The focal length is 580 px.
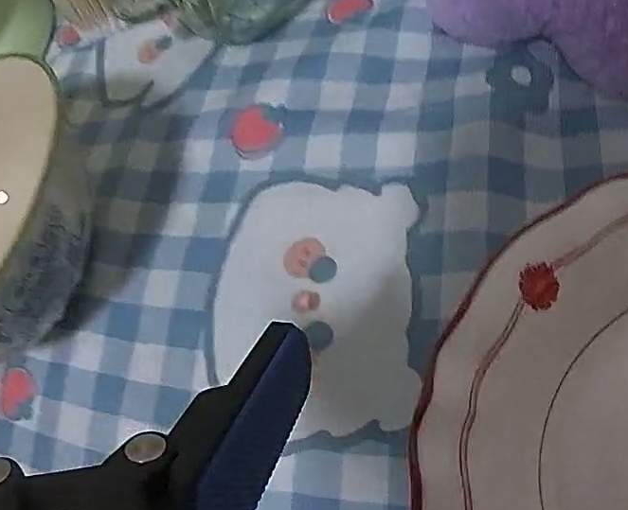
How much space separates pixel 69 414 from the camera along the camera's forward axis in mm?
210

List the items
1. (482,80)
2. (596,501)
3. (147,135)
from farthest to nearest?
(147,135) → (482,80) → (596,501)

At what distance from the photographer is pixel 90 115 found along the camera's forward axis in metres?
0.279

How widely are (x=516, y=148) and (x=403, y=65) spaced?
0.065 m

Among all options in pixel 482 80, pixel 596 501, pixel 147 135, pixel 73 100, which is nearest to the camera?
pixel 596 501

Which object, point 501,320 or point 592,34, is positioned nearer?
point 501,320

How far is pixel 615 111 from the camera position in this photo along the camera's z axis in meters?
0.193

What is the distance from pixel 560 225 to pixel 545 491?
0.076 meters

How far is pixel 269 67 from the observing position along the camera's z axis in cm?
25.5

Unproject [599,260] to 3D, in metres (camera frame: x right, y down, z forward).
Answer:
(0.079, 0.003, 0.150)

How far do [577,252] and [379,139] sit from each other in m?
0.096

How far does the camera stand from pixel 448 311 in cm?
18.0

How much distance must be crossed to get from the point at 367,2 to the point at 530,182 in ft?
0.413

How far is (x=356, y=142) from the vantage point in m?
0.222

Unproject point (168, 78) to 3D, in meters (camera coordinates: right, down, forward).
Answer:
(-0.075, -0.082, 0.273)

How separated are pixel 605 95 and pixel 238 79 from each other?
16.1cm

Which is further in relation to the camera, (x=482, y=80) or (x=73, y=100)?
(x=73, y=100)

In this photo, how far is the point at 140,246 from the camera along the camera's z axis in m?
0.232

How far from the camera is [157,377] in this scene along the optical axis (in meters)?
0.205

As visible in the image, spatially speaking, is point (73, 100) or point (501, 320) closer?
point (501, 320)

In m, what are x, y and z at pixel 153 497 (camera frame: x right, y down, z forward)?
(-0.026, 0.035, 0.079)

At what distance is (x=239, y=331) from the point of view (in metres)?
0.203

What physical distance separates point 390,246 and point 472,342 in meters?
0.060
